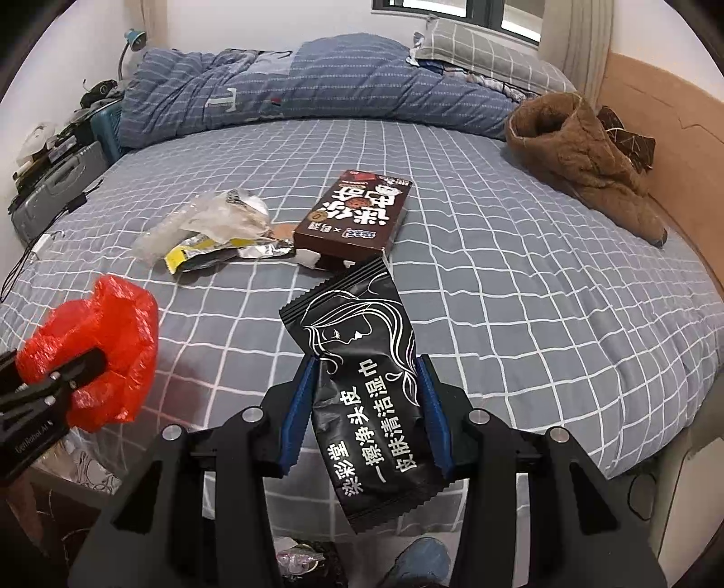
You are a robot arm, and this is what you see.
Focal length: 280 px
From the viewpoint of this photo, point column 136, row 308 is 123 millimetres away.
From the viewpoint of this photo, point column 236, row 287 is 269 millimetres away.
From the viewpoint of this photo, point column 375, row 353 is 115 millimetres away.
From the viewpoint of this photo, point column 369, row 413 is 102 millimetres away.
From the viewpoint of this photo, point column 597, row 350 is 224 millimetres away.
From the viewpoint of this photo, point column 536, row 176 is 540 millimetres away.
